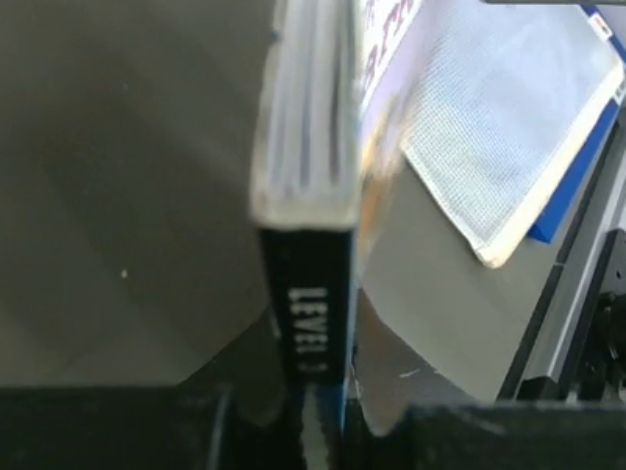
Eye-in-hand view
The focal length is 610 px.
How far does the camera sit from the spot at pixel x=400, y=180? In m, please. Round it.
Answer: Roughly 0.35 m.
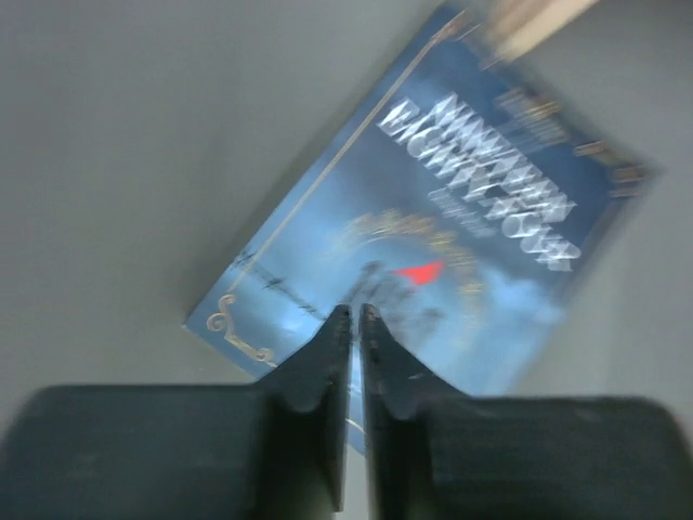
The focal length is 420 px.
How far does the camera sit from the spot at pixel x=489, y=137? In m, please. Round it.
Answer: Roughly 0.22 m.
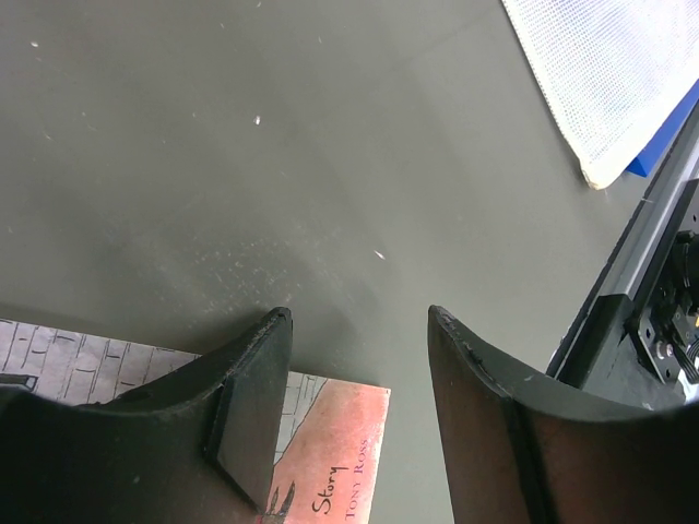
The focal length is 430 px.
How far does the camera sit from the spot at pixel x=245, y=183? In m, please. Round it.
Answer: Roughly 0.15 m.
